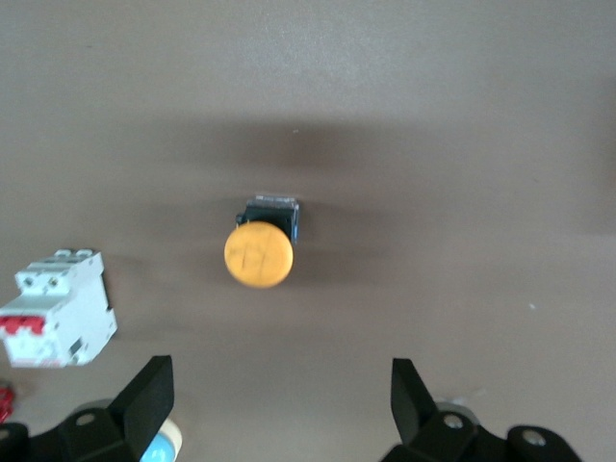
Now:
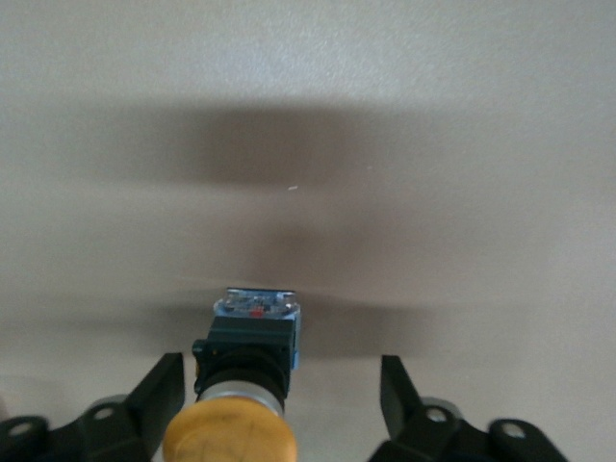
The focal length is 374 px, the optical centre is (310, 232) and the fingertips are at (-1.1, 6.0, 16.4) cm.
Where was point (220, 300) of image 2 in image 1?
[250, 200]
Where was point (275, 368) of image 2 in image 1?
[283, 226]
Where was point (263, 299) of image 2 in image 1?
[276, 201]
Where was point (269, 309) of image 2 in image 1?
[280, 204]
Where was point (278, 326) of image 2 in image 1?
[285, 210]
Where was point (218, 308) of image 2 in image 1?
[249, 203]
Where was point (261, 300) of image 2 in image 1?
[275, 201]
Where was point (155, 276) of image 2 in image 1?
[210, 187]
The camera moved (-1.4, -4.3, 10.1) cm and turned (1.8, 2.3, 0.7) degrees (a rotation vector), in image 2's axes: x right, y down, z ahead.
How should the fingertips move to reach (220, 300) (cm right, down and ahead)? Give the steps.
Match in image 1: (250, 200)
Lens distortion: small
Corrected for the turn = (250, 200) rotated by (-1.8, -2.3, -0.7) degrees = (234, 212)
Parallax in y = 212 - 300 = -88 px
Pixels from centre = 212 - 232 = -20 px
Depth = (focal length * move down - pixels from centre * move ahead) / parallax = (374 * (-4.3) - (-20) * 10.1) / (-88) = (-1608.2 - (-202)) / (-88) = -1406.2 / (-88) = 16.0 cm
Right of the camera = (x - centre x) * depth / focal length = (220 - 310) * 16.0 / 374 = -3.9 cm
Down from the camera = (y - centre y) * depth / focal length = (300 - 232) * 16.0 / 374 = 2.9 cm
Offset = (right, down, depth) - fingertips = (-3.9, 2.9, 16.0) - (-1.1, 6.0, 16.4) = (-2.8, -3.1, -0.4) cm
Between the fingers? no
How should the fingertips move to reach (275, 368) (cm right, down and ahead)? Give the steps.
Match in image 1: (283, 226)
Lens distortion: small
Corrected for the turn = (283, 226) rotated by (-1.8, -2.3, -0.7) degrees = (268, 238)
Parallax in y = 238 - 368 = -130 px
Pixels from centre = 238 - 232 = 6 px
Depth = (focal length * move down - pixels from centre * move ahead) / parallax = (374 * (-4.3) - 6 * 10.1) / (-130) = (-1608.2 - 60.6) / (-130) = -1668.8 / (-130) = 12.8 cm
Right of the camera = (x - centre x) * depth / focal length = (275 - 310) * 12.8 / 374 = -1.2 cm
Down from the camera = (y - centre y) * depth / focal length = (368 - 232) * 12.8 / 374 = 4.7 cm
Offset = (right, down, depth) - fingertips = (-1.2, 4.7, 12.8) - (-1.1, 6.0, 16.4) = (-0.1, -1.3, -3.6) cm
Between the fingers? maybe
